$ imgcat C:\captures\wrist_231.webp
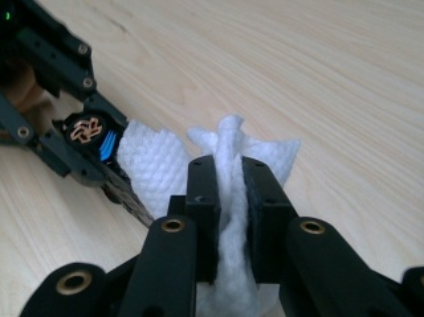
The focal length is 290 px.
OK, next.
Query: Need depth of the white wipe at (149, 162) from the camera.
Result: 4.4 in.
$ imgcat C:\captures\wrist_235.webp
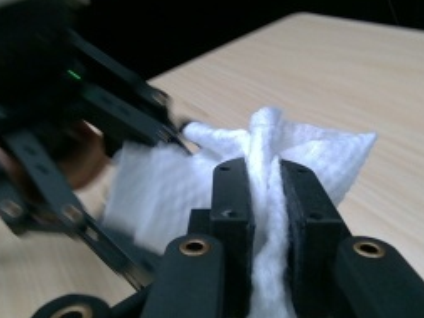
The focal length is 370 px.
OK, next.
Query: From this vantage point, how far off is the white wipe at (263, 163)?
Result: 3.9 in.
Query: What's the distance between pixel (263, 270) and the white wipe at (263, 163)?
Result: 1.2 in.
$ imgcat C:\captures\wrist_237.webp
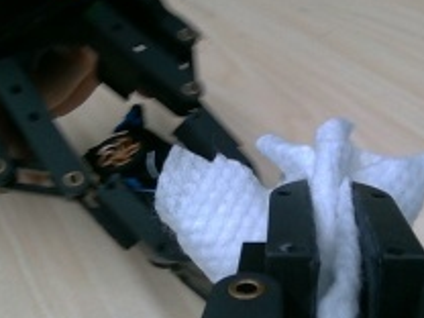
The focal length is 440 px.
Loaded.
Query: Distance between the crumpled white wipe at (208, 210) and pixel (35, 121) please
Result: 2.6 in.
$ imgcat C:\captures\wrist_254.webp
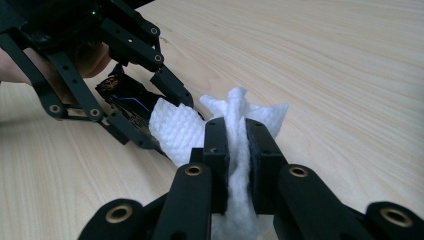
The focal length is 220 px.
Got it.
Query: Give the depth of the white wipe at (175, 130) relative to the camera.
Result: 5.2 in.
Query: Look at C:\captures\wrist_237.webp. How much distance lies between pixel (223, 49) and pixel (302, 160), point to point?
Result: 9.6 in.
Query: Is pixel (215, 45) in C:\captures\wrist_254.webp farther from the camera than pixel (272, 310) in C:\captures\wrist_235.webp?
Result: Yes.
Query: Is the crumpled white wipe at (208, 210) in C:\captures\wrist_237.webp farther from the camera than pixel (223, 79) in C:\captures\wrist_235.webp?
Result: No.
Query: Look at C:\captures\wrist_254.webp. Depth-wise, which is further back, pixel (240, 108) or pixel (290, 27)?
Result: Pixel (290, 27).
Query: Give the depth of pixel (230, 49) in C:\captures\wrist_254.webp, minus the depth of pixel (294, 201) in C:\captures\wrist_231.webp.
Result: 4.5 in.
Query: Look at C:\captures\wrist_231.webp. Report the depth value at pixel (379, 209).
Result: 7.3 in.
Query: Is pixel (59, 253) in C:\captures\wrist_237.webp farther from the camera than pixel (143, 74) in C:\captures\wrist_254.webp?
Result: No.
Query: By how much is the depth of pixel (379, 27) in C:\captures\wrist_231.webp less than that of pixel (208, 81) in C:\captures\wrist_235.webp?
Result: 8.0 in.
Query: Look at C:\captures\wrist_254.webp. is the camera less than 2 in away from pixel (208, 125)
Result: No.
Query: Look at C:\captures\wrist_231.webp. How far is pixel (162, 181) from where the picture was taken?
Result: 4.1 in.
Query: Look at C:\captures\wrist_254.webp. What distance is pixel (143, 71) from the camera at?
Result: 12.1 in.
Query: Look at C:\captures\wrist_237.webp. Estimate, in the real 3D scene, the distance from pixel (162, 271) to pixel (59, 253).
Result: 2.3 in.
